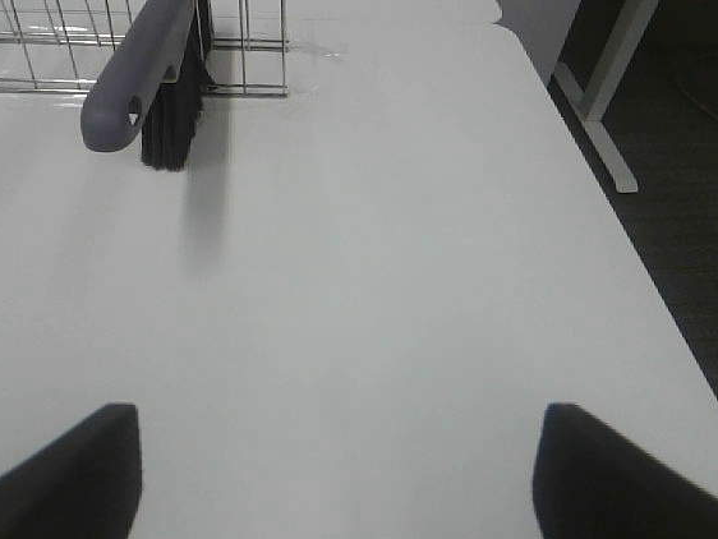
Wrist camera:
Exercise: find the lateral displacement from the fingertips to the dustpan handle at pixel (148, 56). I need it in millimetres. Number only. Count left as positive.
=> 110
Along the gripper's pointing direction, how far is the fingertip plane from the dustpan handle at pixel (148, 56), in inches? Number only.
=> 12.5
